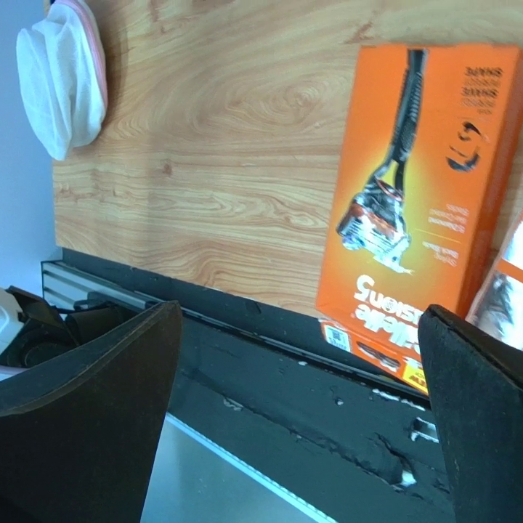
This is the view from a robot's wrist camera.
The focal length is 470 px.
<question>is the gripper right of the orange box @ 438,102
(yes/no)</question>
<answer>no</answer>
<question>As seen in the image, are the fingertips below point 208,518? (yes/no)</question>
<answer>No.</answer>
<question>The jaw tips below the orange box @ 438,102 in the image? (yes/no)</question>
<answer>Yes.</answer>
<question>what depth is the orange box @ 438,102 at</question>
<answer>Looks like 25.6 centimeters.</answer>
